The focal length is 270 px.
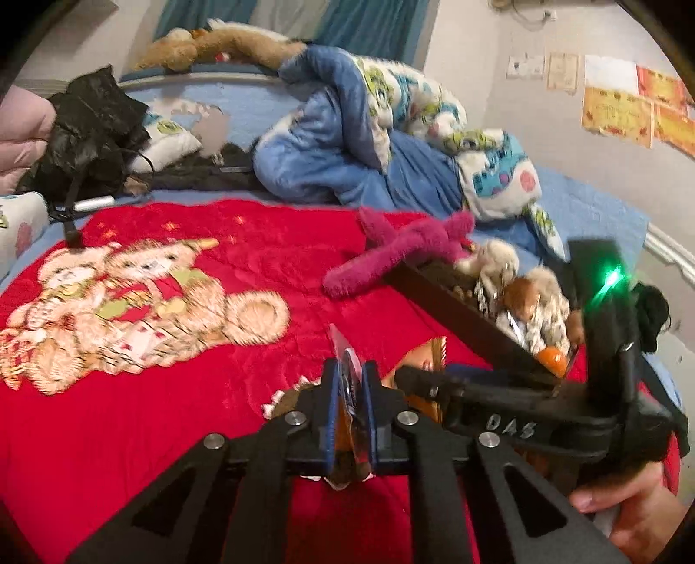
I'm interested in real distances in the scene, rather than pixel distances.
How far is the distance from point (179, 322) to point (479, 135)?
1119mm

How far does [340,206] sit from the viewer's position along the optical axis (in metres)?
0.759

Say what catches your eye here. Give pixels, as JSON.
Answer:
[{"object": "crochet coaster", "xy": [282, 397]}, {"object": "clear plastic packet", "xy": [345, 369]}]

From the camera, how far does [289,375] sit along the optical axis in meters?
0.186

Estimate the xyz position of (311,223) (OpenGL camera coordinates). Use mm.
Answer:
(-73, 145, -508)

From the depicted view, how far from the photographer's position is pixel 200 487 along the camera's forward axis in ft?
0.144

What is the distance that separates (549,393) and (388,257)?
0.230 m

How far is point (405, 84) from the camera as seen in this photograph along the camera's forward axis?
29.50 inches

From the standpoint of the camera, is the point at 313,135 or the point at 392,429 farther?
the point at 313,135

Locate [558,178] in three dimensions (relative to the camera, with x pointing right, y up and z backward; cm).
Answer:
(91.3, 51.9, -80.0)

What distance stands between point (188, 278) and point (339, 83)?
2.201 ft

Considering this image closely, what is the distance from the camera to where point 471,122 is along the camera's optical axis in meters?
1.145

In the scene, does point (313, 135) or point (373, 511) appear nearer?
point (373, 511)

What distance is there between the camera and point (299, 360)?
20.2cm

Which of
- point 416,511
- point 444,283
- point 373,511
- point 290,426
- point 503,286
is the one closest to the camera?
point 416,511

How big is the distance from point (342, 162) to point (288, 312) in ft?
2.099

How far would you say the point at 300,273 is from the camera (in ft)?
1.078

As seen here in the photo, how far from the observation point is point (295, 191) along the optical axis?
65.5 cm
